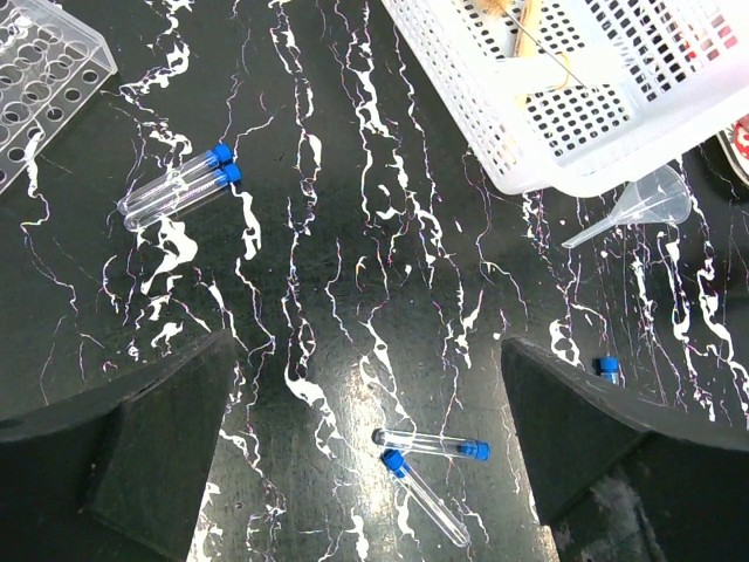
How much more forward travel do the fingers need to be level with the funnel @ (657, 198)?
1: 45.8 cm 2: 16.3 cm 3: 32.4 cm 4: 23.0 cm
4: 23.0 cm
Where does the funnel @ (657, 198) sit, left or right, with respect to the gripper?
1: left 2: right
2: right
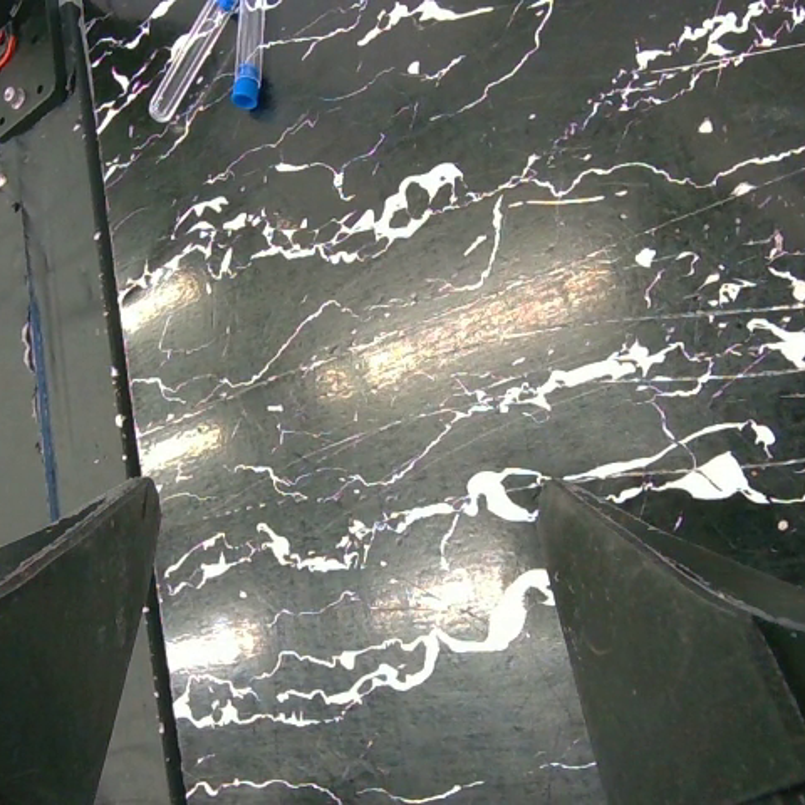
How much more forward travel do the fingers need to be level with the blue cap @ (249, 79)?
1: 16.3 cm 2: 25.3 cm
2: 25.3 cm
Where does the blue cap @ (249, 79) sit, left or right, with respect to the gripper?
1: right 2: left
2: left
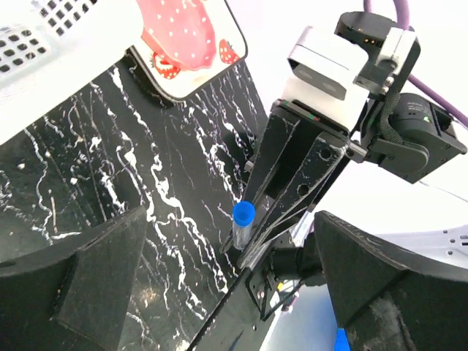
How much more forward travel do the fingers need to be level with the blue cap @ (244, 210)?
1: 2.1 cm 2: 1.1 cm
2: 1.1 cm
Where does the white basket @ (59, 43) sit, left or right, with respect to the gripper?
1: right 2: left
2: left
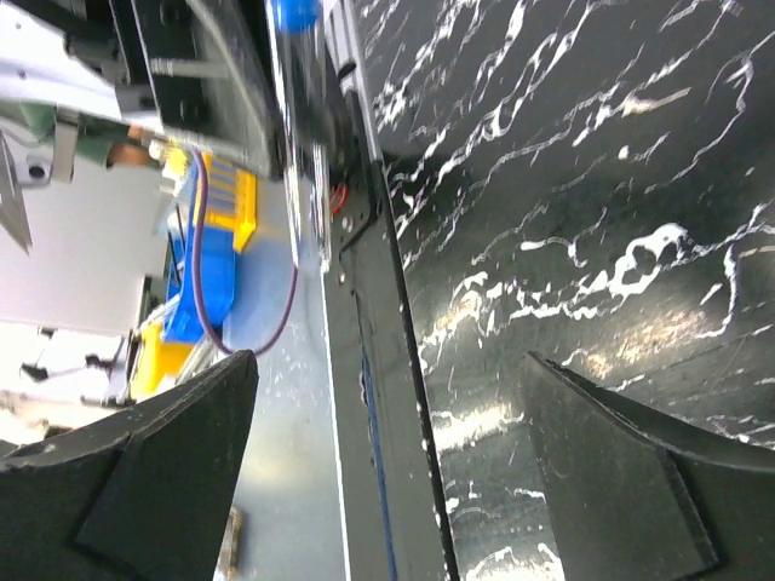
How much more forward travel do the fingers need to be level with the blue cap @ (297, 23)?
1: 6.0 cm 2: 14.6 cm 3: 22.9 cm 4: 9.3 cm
1: 6.0 cm
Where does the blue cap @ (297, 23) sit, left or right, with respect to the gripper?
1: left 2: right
1: left
